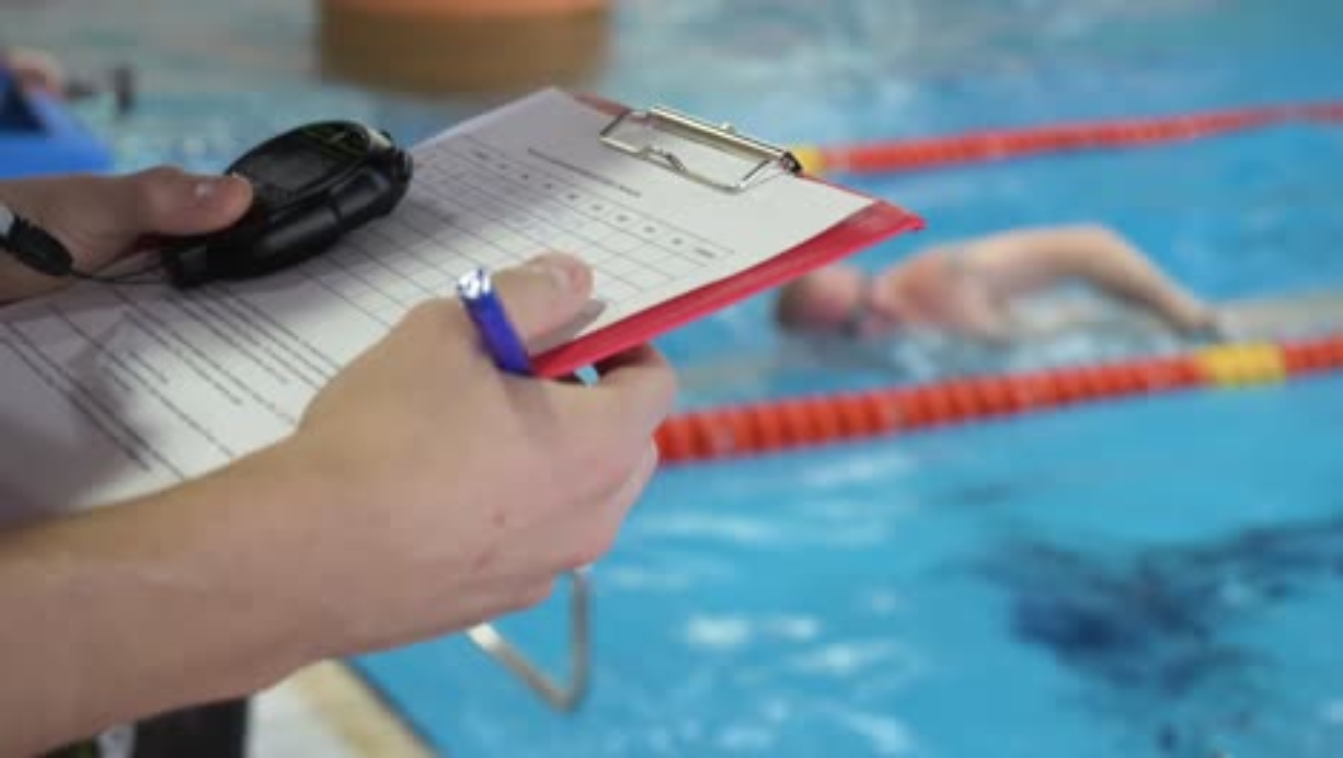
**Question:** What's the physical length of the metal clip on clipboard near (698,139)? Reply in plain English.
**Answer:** The estimate for the length of the metal clip on clipboard near (698,139) is 0.091 m.

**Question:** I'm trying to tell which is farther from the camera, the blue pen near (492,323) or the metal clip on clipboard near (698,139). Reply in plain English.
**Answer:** In this photo, of the blue pen near (492,323) and the metal clip on clipboard near (698,139), the more distant one is the metal clip on clipboard.

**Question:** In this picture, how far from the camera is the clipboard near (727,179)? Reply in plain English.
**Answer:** Judging by eye, the clipboard near (727,179) is 1.128 m from the camera.

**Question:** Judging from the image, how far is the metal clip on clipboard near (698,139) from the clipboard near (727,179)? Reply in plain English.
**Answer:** Going straight from the metal clip on clipboard near (698,139) to the clipboard near (727,179) covers 0.053 m.

